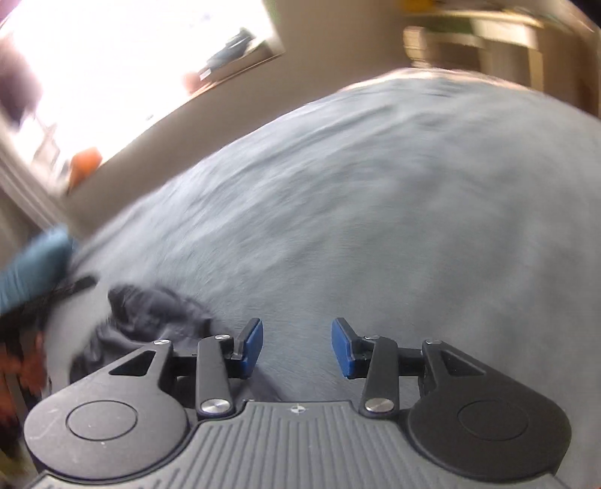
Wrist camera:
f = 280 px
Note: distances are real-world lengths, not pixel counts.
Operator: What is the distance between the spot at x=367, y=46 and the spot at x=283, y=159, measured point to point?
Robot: I get 1097 mm.
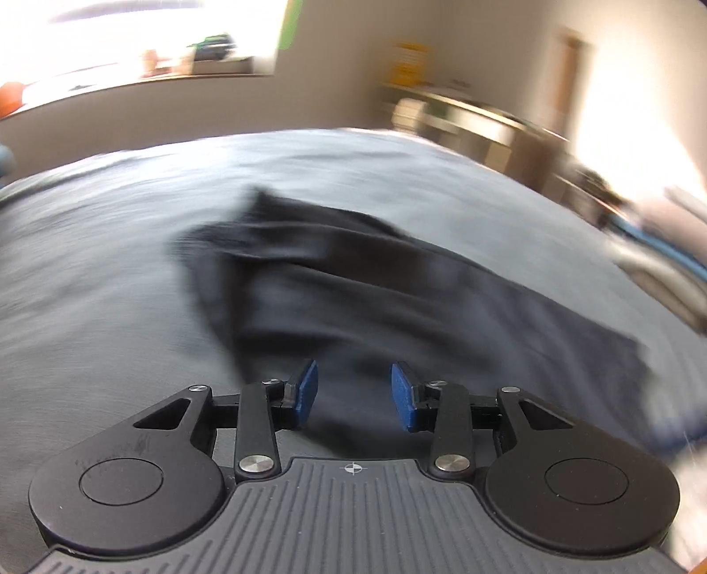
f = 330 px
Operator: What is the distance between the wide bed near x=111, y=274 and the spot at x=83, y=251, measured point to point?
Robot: I get 74 mm.
